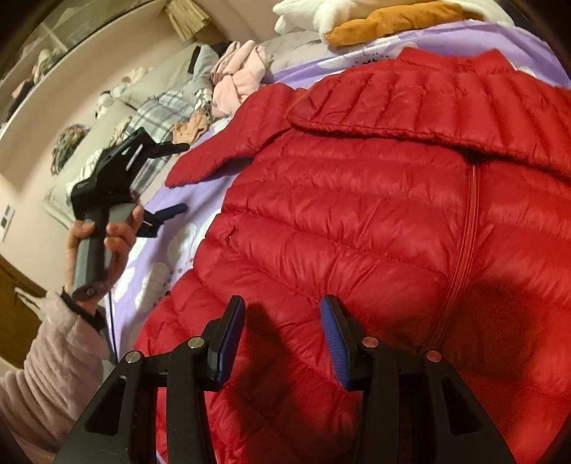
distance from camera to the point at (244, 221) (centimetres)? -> ~18 cm.
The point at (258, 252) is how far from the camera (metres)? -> ~0.15 m.
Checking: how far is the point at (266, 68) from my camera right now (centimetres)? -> ~48 cm.
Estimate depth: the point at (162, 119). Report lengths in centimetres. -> ~73 cm.
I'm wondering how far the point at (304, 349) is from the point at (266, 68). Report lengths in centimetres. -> ~68 cm.
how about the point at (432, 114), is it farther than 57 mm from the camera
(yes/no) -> Yes.
